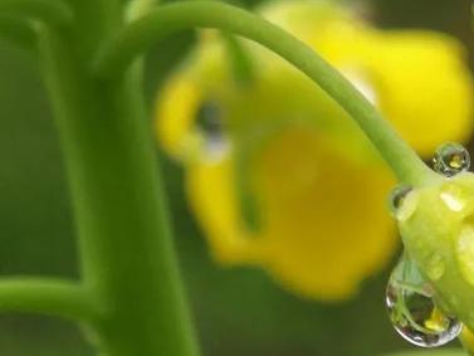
Width-wise, the blurred yellow flower at <311, 141> comes in at 1.2 cm.
Between the blurred yellow flower at <311, 141> and the transparent water bead at <418, 308>, the object deeper in the scene is the blurred yellow flower.
Measured in 3D, the distance from the curved stem at <278, 45> to the blurred yellow flower at <311, 141> is 2.7 cm.
The z-distance from the camera to the curved stem at <278, 45> is 6.8 cm.
